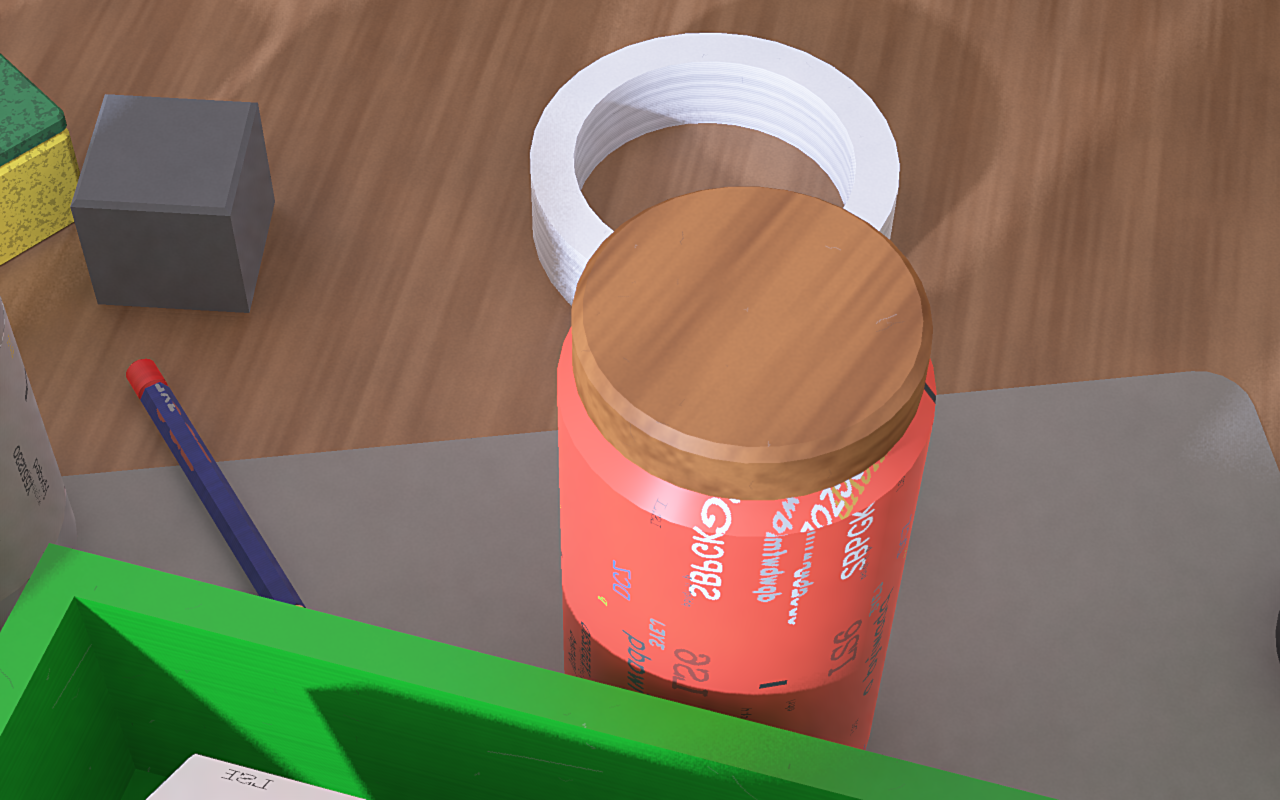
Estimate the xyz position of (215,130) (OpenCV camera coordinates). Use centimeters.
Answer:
(-11.0, -7.0, 55.6)

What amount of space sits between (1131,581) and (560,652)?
0.461 ft

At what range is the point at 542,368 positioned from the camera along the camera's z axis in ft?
1.843

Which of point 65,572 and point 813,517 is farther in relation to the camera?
point 65,572

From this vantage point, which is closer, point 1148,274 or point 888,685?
point 888,685

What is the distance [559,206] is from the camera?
565 millimetres

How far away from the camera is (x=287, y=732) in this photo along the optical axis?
448 mm

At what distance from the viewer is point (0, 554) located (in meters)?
0.487

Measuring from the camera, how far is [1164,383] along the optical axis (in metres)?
0.561

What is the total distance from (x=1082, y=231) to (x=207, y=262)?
23.8cm

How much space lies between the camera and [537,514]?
1.747 ft

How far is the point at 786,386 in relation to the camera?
37.2 cm

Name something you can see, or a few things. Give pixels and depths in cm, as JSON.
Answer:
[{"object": "pencil", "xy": [210, 484], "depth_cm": 52.7}]

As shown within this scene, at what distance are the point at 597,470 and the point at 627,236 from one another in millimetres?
44

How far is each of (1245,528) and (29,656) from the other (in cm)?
29.4

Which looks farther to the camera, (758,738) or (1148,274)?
(1148,274)

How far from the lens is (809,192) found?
0.602 m

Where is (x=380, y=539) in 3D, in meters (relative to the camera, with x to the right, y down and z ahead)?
(-0.064, 0.034, 0.527)
